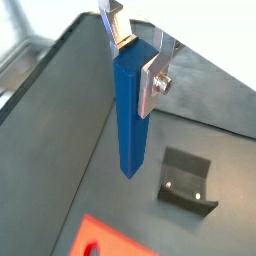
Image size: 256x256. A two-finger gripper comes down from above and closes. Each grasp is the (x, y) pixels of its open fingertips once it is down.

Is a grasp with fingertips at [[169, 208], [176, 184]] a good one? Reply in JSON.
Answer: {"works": true}

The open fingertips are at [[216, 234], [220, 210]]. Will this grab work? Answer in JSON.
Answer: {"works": false, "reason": "slips"}

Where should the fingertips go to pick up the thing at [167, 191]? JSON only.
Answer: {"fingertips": [[181, 213], [186, 192]]}

